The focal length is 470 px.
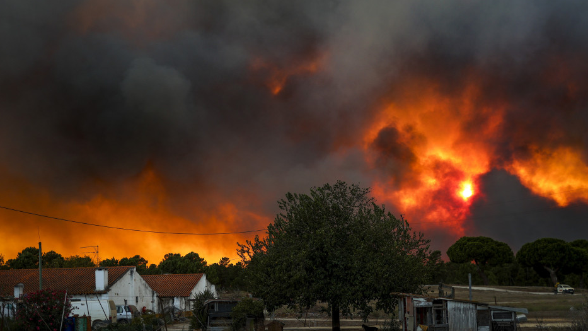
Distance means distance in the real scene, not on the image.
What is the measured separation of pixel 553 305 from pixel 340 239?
35086 millimetres

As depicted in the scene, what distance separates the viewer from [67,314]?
108 feet

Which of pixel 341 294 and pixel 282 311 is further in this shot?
pixel 282 311

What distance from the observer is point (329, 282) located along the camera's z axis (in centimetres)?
3342

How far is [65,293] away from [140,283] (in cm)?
2920

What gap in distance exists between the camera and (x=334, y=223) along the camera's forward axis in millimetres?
35413

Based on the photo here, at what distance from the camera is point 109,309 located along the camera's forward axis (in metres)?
47.3

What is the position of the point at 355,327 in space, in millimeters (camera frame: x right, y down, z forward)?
(5564, 14608, 42365)

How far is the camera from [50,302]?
1271 inches

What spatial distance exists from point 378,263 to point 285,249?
22.1 feet

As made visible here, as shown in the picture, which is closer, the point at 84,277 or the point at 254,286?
the point at 254,286

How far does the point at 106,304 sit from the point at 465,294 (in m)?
55.6

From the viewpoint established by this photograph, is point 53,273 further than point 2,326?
Yes

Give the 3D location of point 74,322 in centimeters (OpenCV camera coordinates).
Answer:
(-1548, 1110, 3322)

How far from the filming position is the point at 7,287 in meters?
57.5

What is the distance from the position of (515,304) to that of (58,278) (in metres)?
54.5

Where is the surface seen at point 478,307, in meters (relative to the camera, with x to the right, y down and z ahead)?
(10.26, 7.93, 26.16)

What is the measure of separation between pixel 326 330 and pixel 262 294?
9686 mm

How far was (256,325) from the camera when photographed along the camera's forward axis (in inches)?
1334

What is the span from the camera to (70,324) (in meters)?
32.8

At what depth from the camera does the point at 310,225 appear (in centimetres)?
3485
